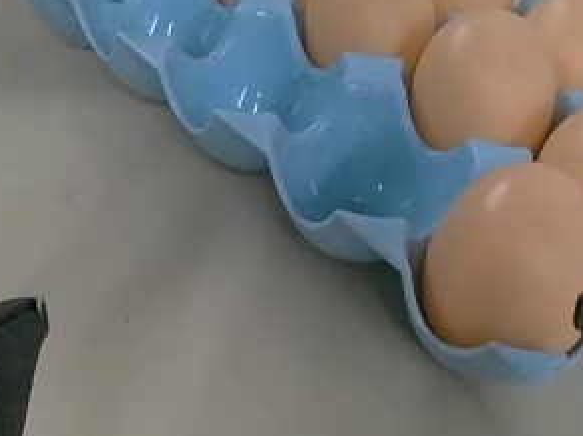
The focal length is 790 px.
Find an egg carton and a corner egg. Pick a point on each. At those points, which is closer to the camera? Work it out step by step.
Egg carton: at (361, 186), depth: about 22.4 cm
Corner egg: at (516, 249), depth: about 16.8 cm
Compare the depths: 16.8 < 22.4
Closer to the camera: corner egg
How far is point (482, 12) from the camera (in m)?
0.225
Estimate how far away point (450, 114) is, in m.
0.222
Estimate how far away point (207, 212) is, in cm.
22.9
